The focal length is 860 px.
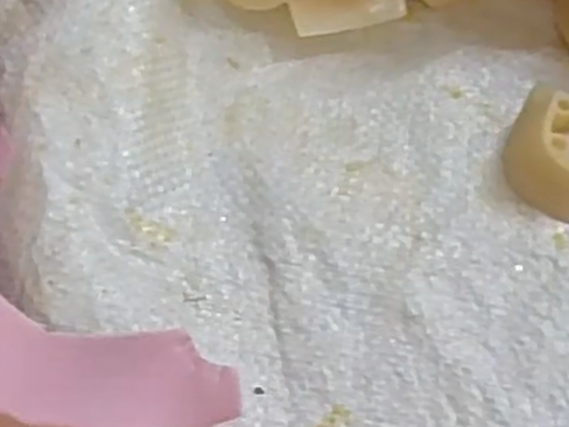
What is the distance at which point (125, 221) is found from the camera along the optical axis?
0.870ft

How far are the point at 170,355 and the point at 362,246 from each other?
0.08 metres

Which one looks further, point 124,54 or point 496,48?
point 496,48

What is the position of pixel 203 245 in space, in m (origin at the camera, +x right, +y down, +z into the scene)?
(-0.026, 0.010, 0.277)

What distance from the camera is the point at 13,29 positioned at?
10.92 inches

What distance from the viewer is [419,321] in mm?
280

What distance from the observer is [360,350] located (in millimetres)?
275

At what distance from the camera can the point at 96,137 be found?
0.876 feet

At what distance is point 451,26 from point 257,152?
8.8cm

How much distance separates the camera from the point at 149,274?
0.26 meters

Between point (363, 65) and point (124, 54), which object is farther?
point (363, 65)

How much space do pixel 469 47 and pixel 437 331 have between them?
0.10 metres

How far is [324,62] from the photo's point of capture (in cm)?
31.1

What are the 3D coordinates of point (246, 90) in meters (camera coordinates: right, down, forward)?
(-0.014, -0.043, 0.302)

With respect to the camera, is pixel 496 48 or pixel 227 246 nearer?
pixel 227 246

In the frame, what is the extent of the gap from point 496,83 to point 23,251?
0.17m

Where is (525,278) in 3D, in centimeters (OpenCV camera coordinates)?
(7.7, 2.1, 29.2)

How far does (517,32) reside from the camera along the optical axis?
325 millimetres

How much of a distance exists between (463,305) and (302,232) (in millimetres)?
56

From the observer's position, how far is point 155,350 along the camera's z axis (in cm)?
24.7

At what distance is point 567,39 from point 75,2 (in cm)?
17.6
